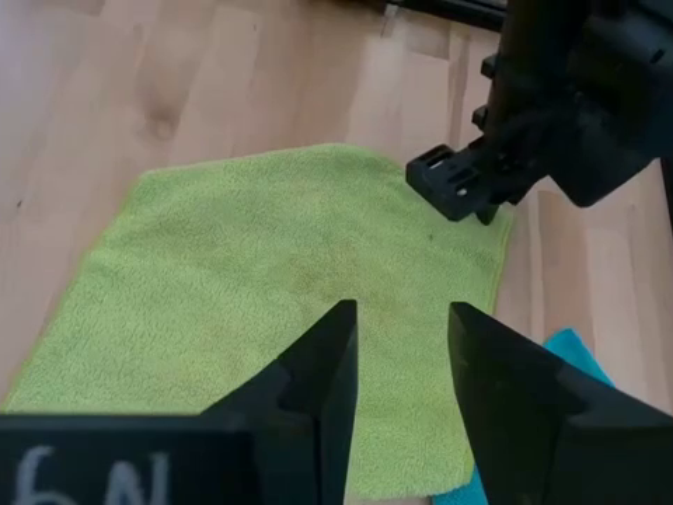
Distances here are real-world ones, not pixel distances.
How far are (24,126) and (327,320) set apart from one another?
1.282 feet

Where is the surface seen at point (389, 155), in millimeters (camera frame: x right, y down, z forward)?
(50, -91, 420)

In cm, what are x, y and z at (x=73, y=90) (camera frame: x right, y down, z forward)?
(-22.2, -13.7, 39.1)

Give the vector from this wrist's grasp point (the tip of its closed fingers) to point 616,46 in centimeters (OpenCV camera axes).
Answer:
(12.0, -11.9, 10.4)

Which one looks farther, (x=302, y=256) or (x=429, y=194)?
(x=302, y=256)

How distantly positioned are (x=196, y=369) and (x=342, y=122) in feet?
0.82

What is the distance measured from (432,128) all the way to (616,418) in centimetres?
41.6

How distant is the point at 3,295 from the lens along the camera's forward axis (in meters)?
0.33

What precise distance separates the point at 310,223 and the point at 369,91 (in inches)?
6.14

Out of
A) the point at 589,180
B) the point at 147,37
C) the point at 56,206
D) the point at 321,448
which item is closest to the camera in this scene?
the point at 321,448

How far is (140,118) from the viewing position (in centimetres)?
39.2

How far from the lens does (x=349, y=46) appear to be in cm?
45.9

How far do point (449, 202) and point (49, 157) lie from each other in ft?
1.02

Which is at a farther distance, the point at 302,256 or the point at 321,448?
the point at 302,256

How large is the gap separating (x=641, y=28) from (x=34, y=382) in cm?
41.1

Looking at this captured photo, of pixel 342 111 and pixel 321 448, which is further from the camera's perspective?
pixel 342 111

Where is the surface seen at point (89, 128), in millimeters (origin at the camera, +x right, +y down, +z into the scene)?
(-203, -102, 381)

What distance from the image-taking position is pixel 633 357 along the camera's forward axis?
0.39m

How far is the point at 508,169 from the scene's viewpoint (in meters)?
0.32

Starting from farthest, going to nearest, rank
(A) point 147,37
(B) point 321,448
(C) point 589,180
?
(A) point 147,37 → (C) point 589,180 → (B) point 321,448

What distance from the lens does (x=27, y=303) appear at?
0.33 metres

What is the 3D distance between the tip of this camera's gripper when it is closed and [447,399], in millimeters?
269

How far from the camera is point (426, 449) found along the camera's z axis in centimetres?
33.3

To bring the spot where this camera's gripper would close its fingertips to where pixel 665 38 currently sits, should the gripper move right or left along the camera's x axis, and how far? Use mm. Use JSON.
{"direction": "right", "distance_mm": 138}

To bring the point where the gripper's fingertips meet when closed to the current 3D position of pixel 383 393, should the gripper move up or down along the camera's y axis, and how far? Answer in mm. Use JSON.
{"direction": "down", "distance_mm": 89}

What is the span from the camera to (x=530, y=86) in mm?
274

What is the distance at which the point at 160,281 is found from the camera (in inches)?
13.62
